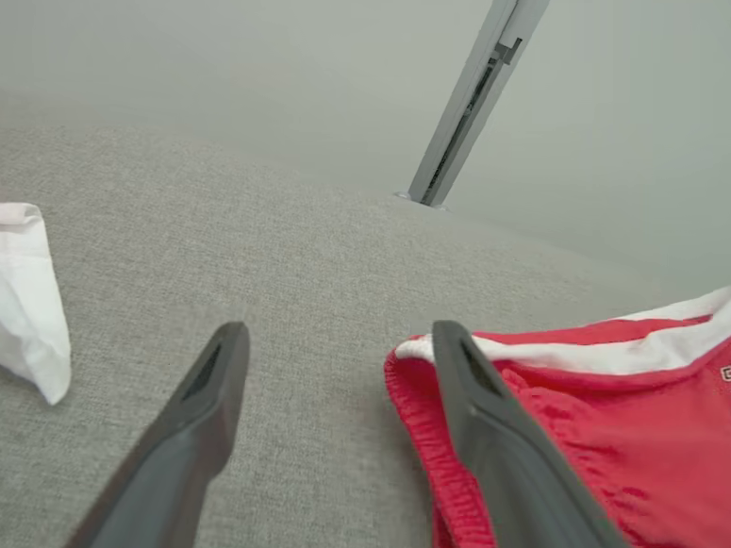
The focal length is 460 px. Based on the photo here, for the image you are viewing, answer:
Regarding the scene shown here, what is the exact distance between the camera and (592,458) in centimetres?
20.9

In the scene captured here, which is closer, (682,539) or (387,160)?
(682,539)

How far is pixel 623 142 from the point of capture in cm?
75.7

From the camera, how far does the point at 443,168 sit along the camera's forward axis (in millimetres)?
796

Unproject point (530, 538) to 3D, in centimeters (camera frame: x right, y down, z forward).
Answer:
(2.2, 3.6, 6.0)

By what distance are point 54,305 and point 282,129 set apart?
1.928ft

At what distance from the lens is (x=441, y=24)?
2.138 feet

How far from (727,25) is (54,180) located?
33.92 inches

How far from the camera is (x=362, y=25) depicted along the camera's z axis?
645 millimetres

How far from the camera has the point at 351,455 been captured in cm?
18.0

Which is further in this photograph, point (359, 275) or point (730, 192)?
point (730, 192)

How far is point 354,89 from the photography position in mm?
692

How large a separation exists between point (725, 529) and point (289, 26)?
68.8 centimetres

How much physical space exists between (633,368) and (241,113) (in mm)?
637

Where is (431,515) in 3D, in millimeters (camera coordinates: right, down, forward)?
(26, 92, 172)

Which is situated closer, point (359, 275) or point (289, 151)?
point (359, 275)

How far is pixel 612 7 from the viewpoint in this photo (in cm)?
64.8

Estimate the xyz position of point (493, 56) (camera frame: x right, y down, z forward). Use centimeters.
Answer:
(18.7, -31.7, 68.6)

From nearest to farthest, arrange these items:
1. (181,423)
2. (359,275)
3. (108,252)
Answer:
(181,423) → (108,252) → (359,275)

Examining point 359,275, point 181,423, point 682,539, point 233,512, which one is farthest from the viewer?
point 359,275

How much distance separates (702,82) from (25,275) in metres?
0.886

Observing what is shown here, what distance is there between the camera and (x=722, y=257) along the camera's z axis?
0.892 metres

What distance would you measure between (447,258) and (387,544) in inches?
8.69
